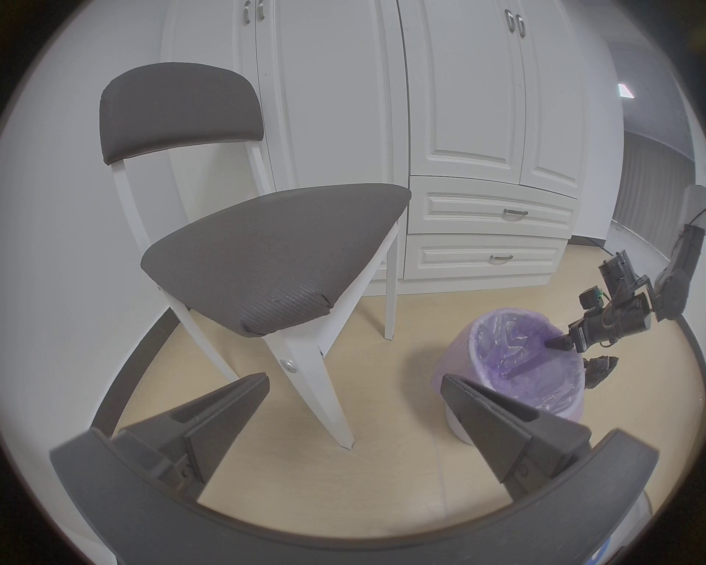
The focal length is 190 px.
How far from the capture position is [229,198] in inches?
20.52

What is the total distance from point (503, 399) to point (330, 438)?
1.460ft

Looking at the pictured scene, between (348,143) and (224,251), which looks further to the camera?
(348,143)

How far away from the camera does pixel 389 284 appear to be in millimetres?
470

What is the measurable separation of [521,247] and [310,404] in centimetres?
87.3

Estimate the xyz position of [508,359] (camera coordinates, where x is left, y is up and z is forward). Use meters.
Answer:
(-0.278, -0.136, 0.267)

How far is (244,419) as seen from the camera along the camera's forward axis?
6.8 centimetres

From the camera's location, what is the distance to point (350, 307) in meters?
0.198

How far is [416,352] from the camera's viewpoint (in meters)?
0.534

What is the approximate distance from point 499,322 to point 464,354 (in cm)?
11.7

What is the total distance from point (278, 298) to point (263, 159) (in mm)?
568

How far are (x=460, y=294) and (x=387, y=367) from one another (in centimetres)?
45.9

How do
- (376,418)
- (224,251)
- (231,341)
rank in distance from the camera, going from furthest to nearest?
1. (231,341)
2. (376,418)
3. (224,251)

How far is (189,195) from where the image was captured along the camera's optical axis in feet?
1.648

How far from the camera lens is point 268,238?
0.147 meters

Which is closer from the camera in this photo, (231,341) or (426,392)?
(426,392)

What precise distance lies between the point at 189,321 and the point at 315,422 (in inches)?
14.43

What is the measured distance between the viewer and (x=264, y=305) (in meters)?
0.088

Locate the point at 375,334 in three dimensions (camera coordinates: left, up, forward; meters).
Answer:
(-0.075, -0.166, 0.607)

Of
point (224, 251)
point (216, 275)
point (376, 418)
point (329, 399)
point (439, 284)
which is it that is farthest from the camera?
point (439, 284)

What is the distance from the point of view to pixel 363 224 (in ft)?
0.513

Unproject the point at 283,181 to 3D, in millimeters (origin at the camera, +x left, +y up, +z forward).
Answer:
(205, 303, 509)

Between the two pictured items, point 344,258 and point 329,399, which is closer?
point 344,258
